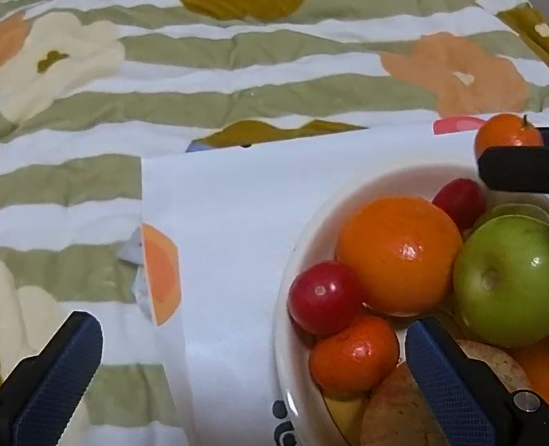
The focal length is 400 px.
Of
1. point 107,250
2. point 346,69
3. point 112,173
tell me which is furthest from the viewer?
point 346,69

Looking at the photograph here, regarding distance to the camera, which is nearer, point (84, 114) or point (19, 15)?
point (84, 114)

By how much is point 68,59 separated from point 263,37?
0.335m

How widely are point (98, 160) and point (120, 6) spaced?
0.378m

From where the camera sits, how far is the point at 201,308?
198 millimetres

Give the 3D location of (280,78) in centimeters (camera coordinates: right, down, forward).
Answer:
(1.0, -21.9, 57.6)

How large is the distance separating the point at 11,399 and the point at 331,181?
0.215 m

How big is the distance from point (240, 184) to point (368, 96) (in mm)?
370

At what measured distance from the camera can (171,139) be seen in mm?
515

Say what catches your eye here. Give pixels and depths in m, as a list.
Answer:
- cloth (232, 232): 0.225 m
- green apple (514, 281): 0.122 m
- green-striped flowered quilt (129, 83): 0.550 m
- white bowl (291, 394): 0.147 m

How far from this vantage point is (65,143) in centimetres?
49.9

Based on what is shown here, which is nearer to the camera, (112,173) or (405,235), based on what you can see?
(405,235)

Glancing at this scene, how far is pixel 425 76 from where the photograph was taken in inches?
22.73

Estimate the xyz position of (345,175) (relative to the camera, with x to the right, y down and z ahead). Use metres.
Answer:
(0.046, -0.030, 0.253)

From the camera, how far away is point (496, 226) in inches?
5.37

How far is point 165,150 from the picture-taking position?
0.502 metres

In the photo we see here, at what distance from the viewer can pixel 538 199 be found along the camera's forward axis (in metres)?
0.202

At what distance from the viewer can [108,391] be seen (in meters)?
0.366
